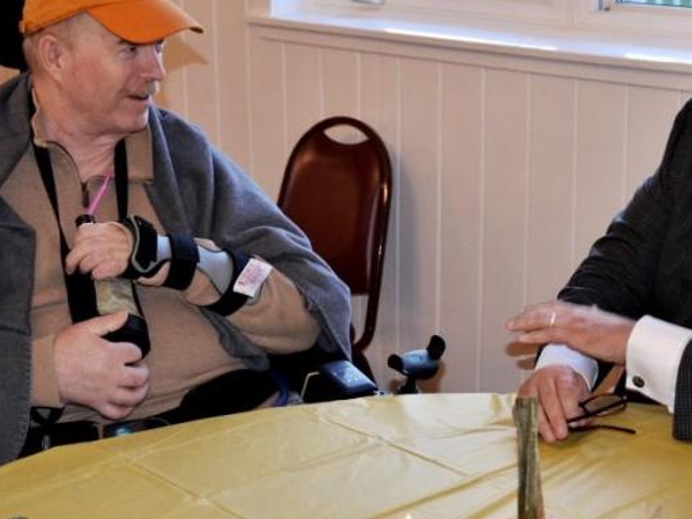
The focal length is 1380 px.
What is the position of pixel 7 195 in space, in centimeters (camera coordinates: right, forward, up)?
(-62, 255, 12)

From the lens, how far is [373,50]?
381cm

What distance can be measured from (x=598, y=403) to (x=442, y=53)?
1.70 metres

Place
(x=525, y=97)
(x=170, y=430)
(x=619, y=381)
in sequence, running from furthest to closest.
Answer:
(x=525, y=97) > (x=619, y=381) > (x=170, y=430)

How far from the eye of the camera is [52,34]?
2.59 meters

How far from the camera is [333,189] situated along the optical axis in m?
3.70

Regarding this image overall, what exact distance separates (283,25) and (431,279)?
887 mm

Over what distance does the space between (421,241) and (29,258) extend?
150 centimetres

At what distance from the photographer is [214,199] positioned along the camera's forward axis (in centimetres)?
274

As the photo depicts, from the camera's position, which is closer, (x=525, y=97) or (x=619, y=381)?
(x=619, y=381)

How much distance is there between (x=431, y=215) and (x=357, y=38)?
544mm

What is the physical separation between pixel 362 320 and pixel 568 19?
106 cm

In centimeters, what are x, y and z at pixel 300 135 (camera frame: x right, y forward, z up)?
(-13, 411, 37)

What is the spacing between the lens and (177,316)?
103 inches

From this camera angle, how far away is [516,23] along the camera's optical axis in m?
3.69

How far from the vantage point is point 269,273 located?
2.62m

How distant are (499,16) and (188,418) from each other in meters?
1.69

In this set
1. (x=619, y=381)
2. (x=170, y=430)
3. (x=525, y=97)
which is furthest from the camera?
(x=525, y=97)

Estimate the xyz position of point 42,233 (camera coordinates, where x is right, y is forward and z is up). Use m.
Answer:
(-0.56, 2.57, 0.05)

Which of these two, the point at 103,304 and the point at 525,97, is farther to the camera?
the point at 525,97

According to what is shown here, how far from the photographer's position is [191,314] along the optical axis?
2.64 meters

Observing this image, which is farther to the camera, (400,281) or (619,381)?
(400,281)

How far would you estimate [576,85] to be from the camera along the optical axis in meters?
3.32
